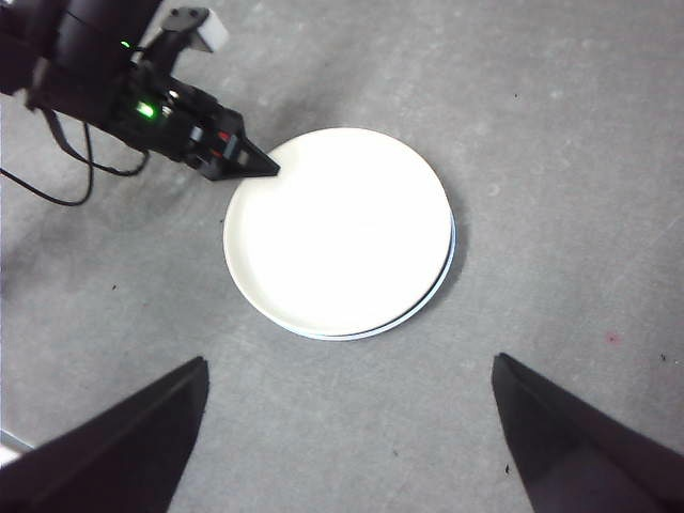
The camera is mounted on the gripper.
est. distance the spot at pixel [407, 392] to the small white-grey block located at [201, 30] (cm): 32.6
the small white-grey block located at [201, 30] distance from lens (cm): 37.2
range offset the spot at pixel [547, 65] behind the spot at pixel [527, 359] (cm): 14.4
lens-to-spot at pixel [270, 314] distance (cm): 41.0
